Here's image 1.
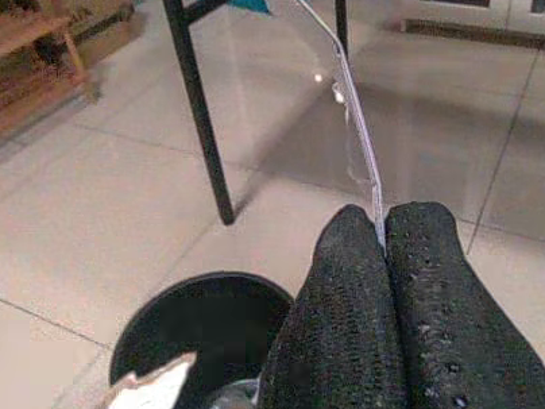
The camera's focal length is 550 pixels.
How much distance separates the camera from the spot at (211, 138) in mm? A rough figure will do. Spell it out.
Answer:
one thousand thirty-two millimetres
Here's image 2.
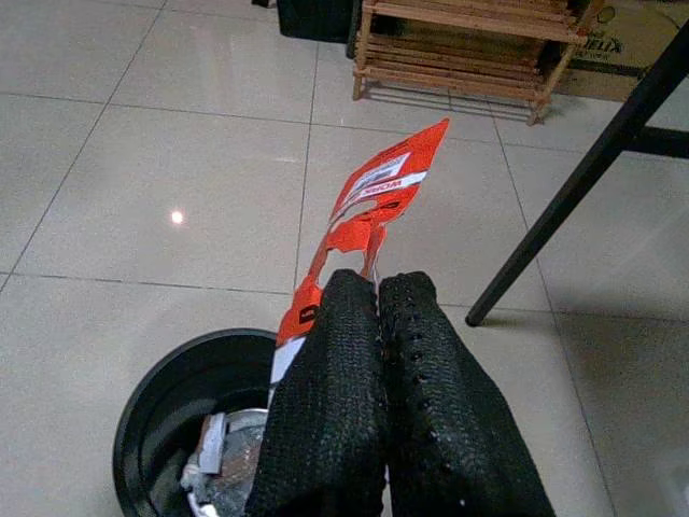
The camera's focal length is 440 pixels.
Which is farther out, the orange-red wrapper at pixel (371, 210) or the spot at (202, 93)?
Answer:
the spot at (202, 93)
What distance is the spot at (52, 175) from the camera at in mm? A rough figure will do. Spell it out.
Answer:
nine hundred fifty-seven millimetres
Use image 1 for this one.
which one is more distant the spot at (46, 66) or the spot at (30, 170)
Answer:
the spot at (46, 66)
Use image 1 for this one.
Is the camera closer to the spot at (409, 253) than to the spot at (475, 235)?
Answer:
yes
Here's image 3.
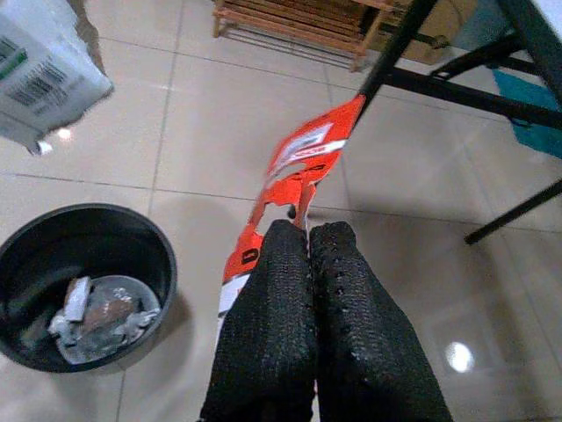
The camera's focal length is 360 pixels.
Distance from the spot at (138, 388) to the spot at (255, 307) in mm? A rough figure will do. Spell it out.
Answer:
seven hundred six millimetres
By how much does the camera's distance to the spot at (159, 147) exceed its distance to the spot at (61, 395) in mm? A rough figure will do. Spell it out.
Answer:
three hundred three millimetres
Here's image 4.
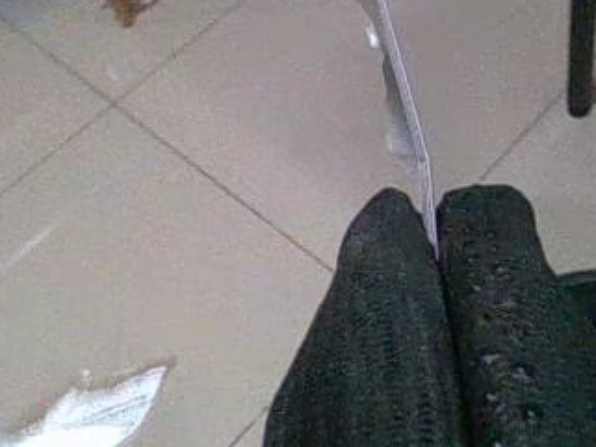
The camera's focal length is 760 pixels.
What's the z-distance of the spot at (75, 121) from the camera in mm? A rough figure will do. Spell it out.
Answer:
one thousand eighty-seven millimetres
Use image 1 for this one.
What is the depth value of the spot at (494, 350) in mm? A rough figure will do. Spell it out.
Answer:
fifty-eight millimetres
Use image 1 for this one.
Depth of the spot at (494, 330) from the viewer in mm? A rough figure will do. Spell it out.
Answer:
sixty-one millimetres
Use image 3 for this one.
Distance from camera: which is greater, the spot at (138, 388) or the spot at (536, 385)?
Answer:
the spot at (536, 385)
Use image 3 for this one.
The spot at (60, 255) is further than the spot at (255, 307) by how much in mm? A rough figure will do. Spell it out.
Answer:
five hundred thirty-one millimetres
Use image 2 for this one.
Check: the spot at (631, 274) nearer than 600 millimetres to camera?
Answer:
no
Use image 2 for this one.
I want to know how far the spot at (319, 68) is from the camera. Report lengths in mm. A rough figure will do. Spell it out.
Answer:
one thousand two hundred fifty millimetres
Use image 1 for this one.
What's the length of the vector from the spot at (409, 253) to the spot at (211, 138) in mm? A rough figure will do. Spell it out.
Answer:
nine hundred seventy-five millimetres
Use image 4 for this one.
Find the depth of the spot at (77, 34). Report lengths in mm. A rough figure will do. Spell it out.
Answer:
one thousand one hundred ninety-two millimetres
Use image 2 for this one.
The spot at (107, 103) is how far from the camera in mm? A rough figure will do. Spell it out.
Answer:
one thousand one hundred millimetres
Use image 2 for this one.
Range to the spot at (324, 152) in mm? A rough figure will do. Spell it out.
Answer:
one thousand fifty-three millimetres
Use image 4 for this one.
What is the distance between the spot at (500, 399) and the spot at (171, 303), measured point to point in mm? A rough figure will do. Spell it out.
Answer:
eight hundred forty-nine millimetres
